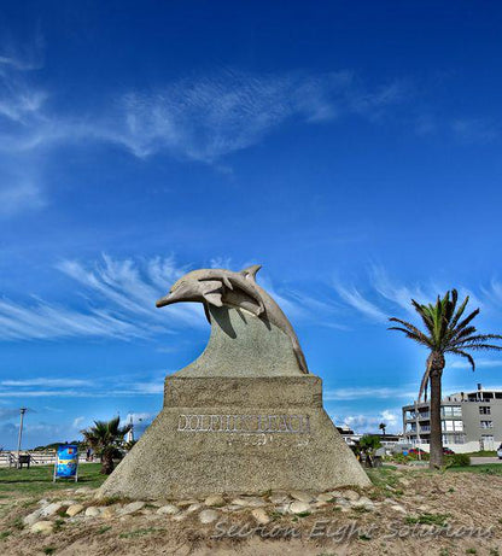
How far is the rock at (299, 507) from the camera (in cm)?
857.8
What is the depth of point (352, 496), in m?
9.477
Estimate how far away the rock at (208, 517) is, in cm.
819.9
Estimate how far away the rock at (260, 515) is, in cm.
810.2
